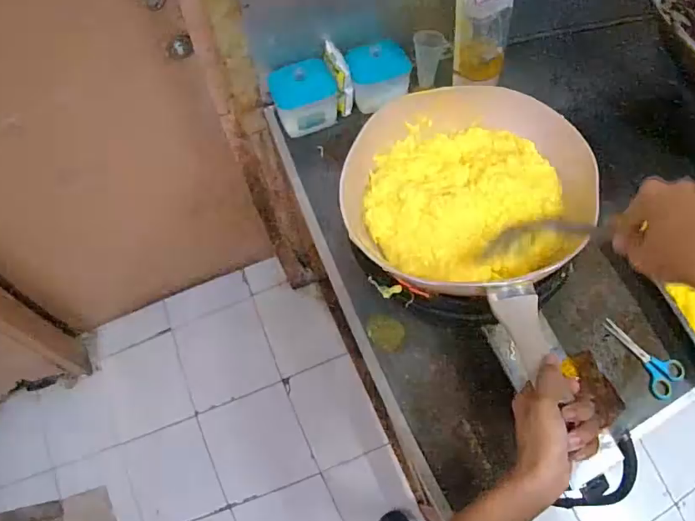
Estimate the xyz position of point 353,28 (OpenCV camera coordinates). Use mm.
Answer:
(-2, -400, 825)

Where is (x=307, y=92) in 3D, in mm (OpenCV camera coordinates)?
(-72, -274, 815)

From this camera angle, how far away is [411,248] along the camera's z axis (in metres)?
0.58

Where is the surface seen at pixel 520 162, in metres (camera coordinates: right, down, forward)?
(0.218, -0.127, 0.622)

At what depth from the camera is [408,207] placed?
23.15 inches

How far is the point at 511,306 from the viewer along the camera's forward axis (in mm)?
480

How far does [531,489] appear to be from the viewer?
0.36 meters

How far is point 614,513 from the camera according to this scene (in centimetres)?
124.1

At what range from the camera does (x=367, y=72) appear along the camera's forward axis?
0.84 m

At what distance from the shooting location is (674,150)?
2.623ft

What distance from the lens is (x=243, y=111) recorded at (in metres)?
0.91

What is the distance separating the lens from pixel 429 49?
82.7cm
